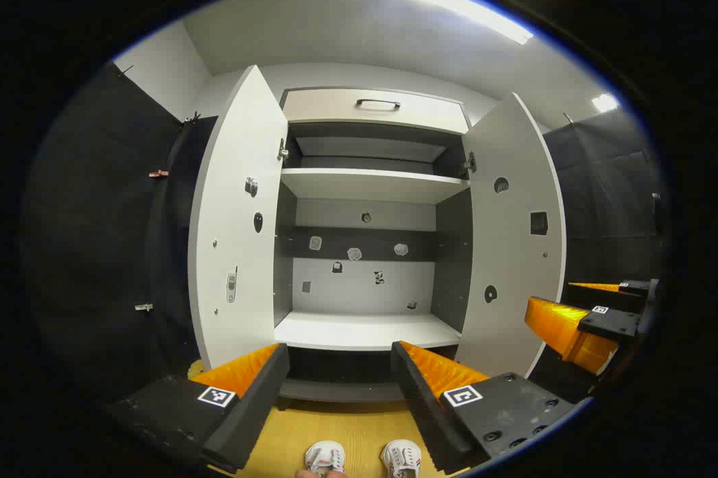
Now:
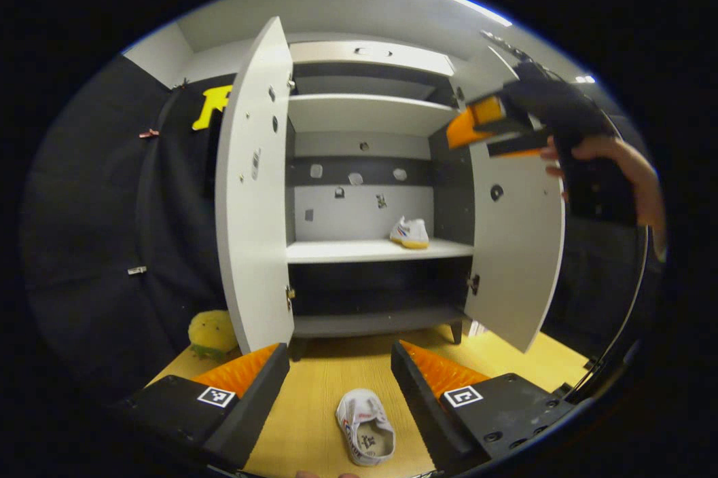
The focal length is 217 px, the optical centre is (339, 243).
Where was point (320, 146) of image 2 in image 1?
[321, 216]
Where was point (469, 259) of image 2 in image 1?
[454, 347]
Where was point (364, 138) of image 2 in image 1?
[367, 207]
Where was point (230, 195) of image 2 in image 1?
[208, 328]
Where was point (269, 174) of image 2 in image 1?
[253, 278]
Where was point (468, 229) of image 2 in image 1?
[459, 316]
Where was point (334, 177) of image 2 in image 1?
[333, 251]
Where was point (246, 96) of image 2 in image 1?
[213, 218]
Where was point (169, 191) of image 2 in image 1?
[177, 236]
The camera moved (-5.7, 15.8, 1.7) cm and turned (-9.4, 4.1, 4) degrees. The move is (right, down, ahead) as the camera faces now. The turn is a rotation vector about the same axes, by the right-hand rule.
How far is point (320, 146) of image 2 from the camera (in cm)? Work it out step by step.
Same point in image 1: (321, 216)
Lens distortion: too large to triangulate
Depth by eye: about 69.6 cm
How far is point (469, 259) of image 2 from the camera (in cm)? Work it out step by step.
Same point in image 1: (454, 347)
Lens distortion: too large to triangulate
Depth by eye: about 49.9 cm
